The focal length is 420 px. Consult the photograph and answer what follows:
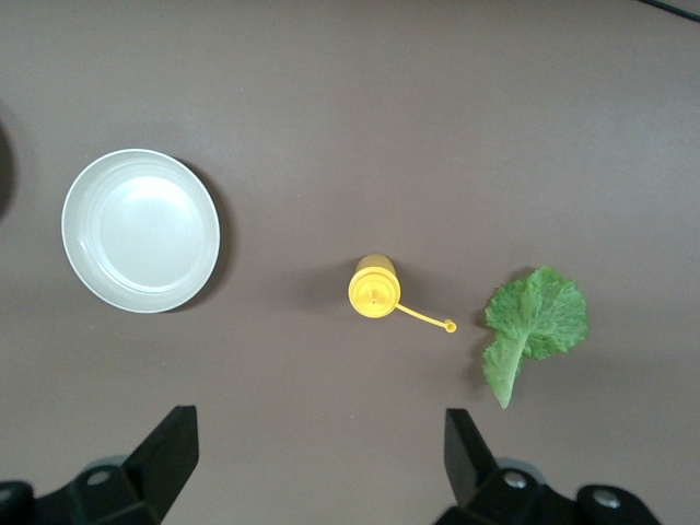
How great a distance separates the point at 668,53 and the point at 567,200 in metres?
0.192

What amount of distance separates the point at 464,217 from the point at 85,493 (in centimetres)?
46.7

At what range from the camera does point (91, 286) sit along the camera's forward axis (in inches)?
20.56

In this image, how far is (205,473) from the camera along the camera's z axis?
0.575 meters

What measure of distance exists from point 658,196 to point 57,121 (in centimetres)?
73.4

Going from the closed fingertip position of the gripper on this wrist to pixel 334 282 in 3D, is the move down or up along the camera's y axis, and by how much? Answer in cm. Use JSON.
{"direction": "up", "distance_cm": 3.7}

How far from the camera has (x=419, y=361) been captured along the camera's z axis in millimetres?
536

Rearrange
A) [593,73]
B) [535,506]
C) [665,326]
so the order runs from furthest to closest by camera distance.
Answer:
[665,326] → [593,73] → [535,506]

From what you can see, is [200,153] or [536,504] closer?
[536,504]

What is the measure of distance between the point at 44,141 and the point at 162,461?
565 mm

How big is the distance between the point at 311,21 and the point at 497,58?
8.62 inches

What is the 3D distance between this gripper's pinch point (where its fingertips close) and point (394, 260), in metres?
0.367

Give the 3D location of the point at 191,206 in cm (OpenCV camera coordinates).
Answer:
(-19.7, -7.1, 51.8)

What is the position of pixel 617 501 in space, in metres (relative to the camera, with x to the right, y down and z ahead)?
(0.058, 0.052, 0.093)

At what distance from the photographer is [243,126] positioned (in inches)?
20.04

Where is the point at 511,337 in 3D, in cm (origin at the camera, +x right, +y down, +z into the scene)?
(18.7, 8.6, 49.9)

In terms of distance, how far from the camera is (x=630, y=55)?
0.472m

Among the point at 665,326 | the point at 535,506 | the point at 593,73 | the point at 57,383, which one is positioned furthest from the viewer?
the point at 57,383

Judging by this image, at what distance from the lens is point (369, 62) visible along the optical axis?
49.0 centimetres

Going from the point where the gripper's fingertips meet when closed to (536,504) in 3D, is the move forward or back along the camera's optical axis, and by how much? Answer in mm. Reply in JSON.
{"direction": "back", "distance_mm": 67}

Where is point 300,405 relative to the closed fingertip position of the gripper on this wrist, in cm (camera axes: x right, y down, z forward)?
(-5.8, 12.5, 38.9)

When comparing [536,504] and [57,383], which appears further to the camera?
[57,383]

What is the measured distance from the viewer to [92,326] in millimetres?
556

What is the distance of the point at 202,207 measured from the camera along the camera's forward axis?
510 mm

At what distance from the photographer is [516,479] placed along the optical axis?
102 mm

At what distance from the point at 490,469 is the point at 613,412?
1.726ft

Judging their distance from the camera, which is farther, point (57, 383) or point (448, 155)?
point (57, 383)
